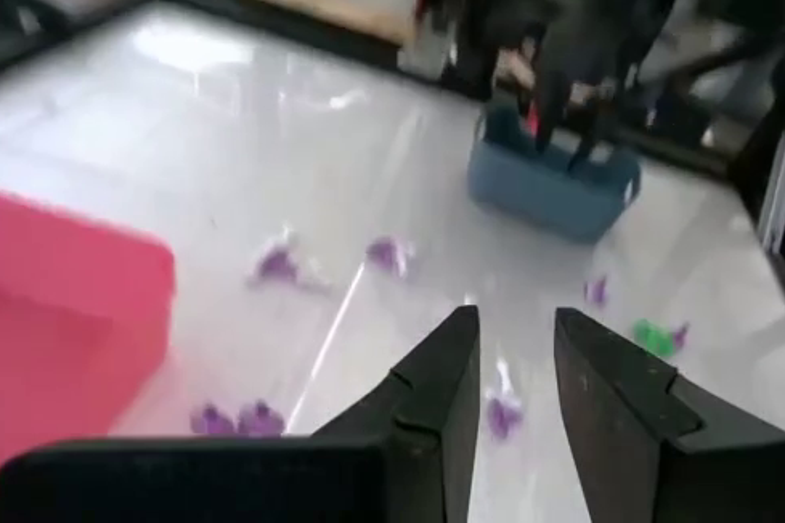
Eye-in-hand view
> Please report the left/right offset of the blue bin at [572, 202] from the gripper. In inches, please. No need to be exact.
I'd say 3 in to the right.
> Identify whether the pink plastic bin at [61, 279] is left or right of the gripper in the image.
Confirmed: left.
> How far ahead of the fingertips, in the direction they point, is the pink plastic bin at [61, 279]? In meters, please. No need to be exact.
Approximately 0.16 m.
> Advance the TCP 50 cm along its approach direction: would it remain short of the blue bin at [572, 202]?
No.
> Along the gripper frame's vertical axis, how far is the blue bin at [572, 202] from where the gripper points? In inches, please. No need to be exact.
It's 3 in down in the gripper's frame.
